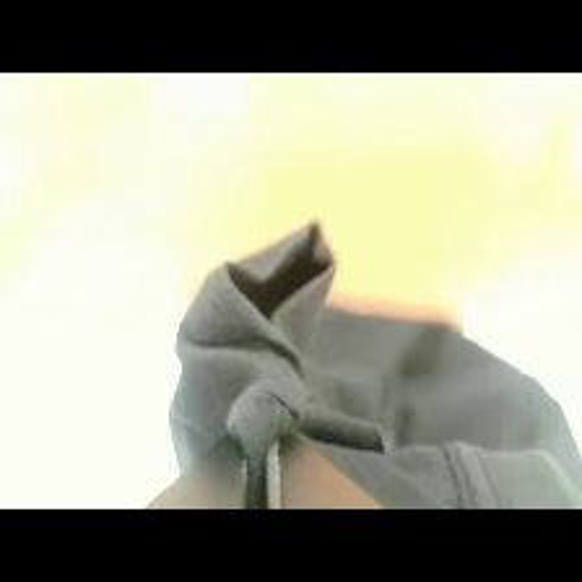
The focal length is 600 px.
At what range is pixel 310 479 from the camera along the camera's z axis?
0.484 feet

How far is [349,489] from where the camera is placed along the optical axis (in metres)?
0.14

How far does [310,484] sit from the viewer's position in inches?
5.66

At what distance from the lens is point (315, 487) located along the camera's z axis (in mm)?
142

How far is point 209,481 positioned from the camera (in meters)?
0.14
